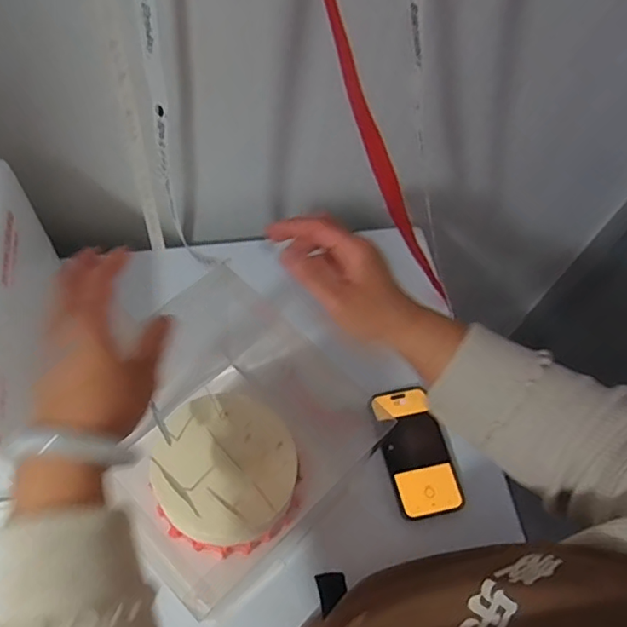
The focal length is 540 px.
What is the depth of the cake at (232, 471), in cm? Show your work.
Edge pixels: (223, 391), (223, 554)
Physical size ≈ 17.7 cm
Size in the image = 554 − 391 = 163 px
Distance from the camera = focal length × physical size ÷ size in the image = 540 × 17.7 ÷ 163 = 58.6 cm
